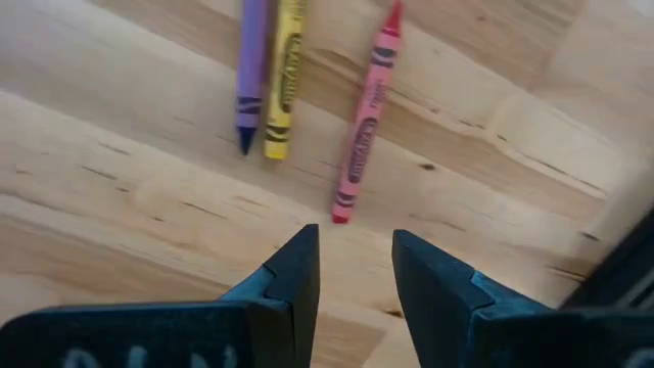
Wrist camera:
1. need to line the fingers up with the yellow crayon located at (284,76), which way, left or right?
left
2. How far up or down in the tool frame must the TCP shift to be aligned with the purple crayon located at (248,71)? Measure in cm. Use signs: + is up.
5.2
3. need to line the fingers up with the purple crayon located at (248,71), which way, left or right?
left
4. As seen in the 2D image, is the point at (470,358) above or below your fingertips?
below
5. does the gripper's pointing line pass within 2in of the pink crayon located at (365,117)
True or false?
true
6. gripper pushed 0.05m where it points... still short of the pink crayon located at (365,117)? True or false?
false
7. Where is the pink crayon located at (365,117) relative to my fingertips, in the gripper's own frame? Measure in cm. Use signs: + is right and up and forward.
(0.2, 3.4, 3.9)
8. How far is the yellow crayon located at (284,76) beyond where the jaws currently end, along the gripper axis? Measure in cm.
3.5
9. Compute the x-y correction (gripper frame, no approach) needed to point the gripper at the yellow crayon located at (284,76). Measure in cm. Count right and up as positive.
(-2.9, 5.0)
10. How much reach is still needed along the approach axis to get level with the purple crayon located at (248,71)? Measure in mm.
35
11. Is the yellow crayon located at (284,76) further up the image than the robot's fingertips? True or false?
true
